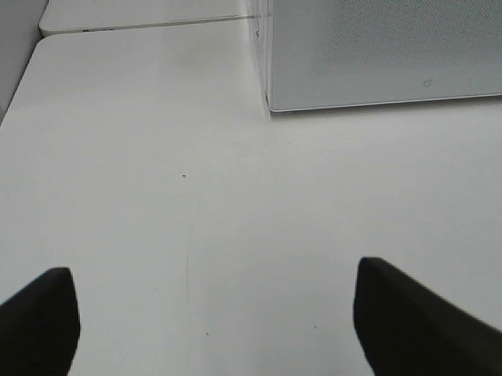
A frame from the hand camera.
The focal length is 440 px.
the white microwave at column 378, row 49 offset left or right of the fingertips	right by 177mm
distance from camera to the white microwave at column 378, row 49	467mm
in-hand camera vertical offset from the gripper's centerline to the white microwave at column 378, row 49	up by 49mm
